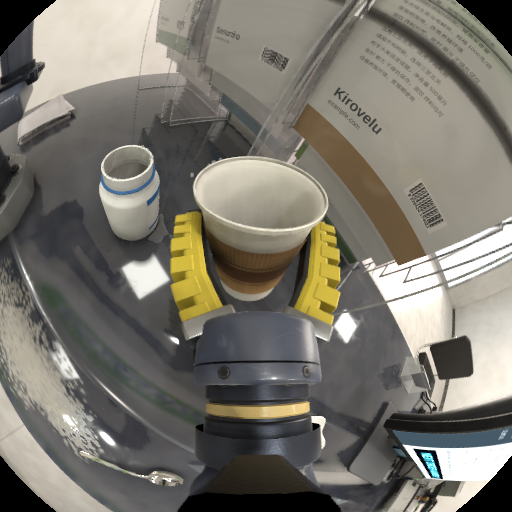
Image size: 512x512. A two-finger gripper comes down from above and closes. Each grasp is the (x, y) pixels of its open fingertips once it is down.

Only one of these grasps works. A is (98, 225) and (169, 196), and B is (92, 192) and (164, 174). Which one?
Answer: B

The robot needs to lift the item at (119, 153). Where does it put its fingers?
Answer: [[90, 190], [166, 174]]

